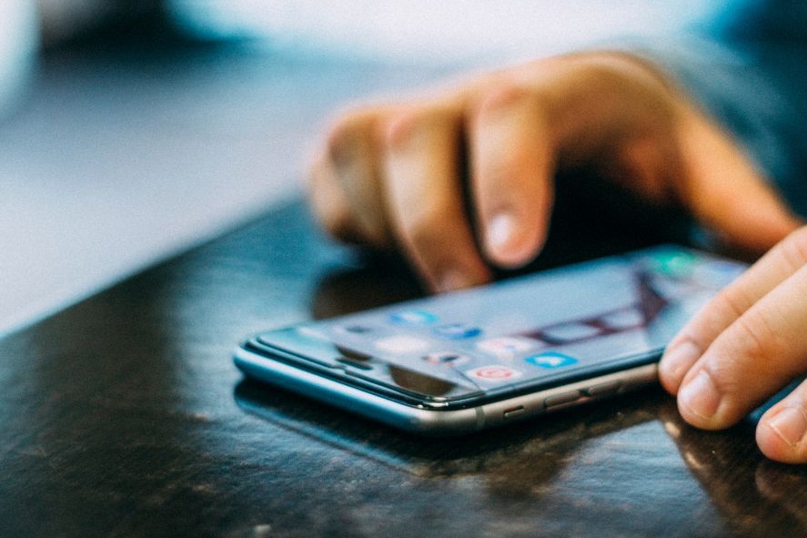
camera-to-smartphone located at (497, 341) distance = 34.2 centimetres
the surface at (335, 449) depth estimate = 29.5 centimetres
the surface at (761, 320) distance to camera = 31.0 centimetres
distance from camera to the surface at (721, 360) = 30.6 centimetres
range to the surface at (496, 411) = 29.9 centimetres
straight-line distance the smartphone located at (497, 341) to the surface at (761, 320) = 6.5 centimetres
